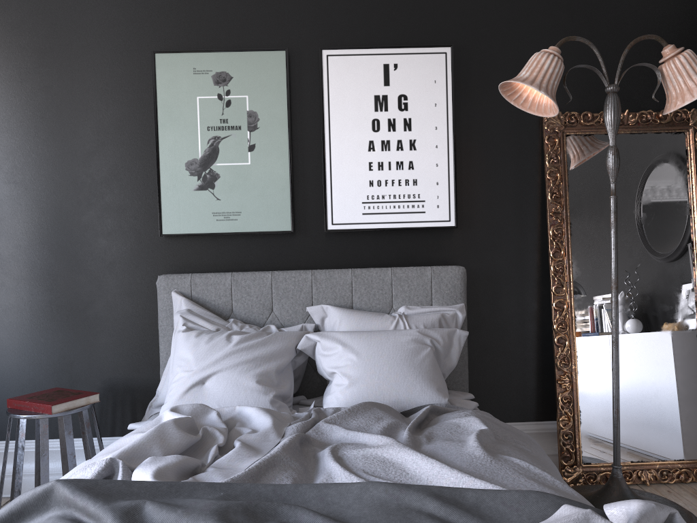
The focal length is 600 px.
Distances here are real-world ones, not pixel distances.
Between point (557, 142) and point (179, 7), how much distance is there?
2.37 meters

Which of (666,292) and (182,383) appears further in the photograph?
(666,292)

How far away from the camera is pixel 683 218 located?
11.8ft

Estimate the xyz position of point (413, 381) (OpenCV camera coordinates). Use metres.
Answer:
(0.31, 0.51, 2.86)

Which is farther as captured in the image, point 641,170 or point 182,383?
point 641,170

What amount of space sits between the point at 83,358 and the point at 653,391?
3.38 meters

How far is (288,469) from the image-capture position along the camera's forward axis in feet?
6.43

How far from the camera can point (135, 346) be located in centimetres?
361

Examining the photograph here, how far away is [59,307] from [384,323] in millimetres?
1946

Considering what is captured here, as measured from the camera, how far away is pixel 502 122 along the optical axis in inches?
142

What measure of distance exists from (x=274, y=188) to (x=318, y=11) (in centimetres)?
108

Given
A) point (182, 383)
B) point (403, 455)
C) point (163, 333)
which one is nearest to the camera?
point (403, 455)

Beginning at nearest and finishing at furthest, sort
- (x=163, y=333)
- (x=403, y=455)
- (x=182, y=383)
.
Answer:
(x=403, y=455) → (x=182, y=383) → (x=163, y=333)

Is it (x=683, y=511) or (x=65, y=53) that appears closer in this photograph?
(x=683, y=511)

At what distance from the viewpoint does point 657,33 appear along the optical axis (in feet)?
11.9

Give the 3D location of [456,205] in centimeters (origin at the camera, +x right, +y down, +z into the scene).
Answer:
(64, -40, 357)

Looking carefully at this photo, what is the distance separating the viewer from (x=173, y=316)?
136 inches

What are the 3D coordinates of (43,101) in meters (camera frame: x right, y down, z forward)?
(-1.80, -1.01, 3.55)

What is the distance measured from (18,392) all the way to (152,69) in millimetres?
2072

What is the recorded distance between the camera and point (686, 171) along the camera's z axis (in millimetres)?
3601

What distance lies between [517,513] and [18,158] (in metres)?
3.37

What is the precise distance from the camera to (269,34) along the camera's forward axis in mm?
3567

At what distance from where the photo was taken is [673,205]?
359 cm
